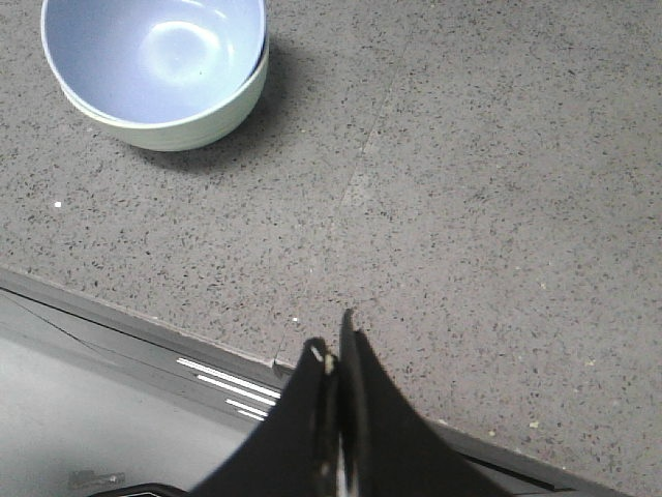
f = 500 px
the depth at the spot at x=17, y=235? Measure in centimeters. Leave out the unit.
32.2
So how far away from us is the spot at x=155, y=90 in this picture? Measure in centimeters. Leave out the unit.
35.5
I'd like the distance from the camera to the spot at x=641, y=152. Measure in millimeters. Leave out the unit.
328
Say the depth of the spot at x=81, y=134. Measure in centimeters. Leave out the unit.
35.6
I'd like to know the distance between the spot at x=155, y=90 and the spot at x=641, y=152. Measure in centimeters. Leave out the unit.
32.6
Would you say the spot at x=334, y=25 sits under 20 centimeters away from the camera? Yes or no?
no
